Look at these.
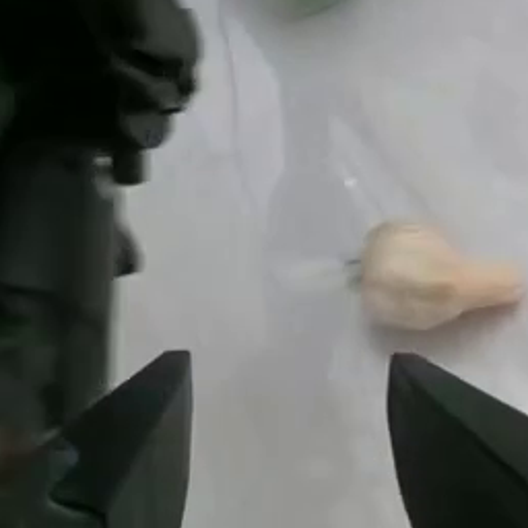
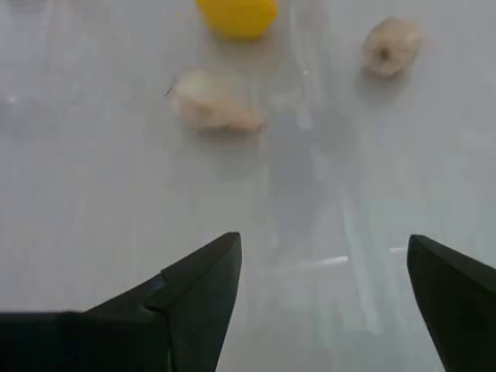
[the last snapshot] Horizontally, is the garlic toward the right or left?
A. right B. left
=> A
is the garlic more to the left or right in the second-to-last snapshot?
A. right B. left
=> A
